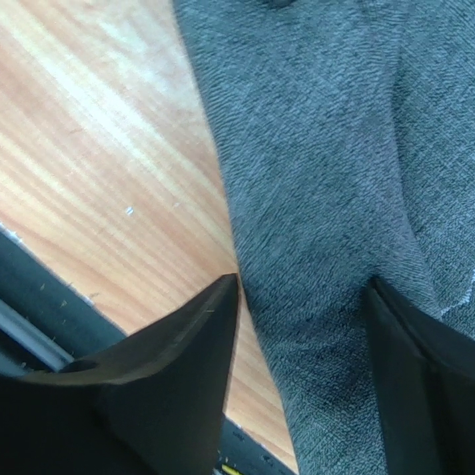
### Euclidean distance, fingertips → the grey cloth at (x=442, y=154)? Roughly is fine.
7 cm

